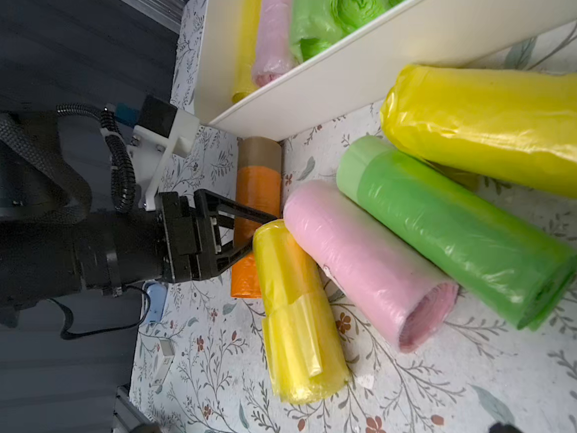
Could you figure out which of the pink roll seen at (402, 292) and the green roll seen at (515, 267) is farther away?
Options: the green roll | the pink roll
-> the pink roll
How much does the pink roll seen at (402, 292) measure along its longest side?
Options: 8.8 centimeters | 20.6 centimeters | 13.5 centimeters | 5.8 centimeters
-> 13.5 centimeters
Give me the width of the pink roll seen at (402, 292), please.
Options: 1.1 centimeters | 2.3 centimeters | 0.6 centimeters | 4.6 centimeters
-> 4.6 centimeters
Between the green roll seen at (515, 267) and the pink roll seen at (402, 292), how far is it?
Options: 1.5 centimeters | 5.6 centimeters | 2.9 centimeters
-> 5.6 centimeters
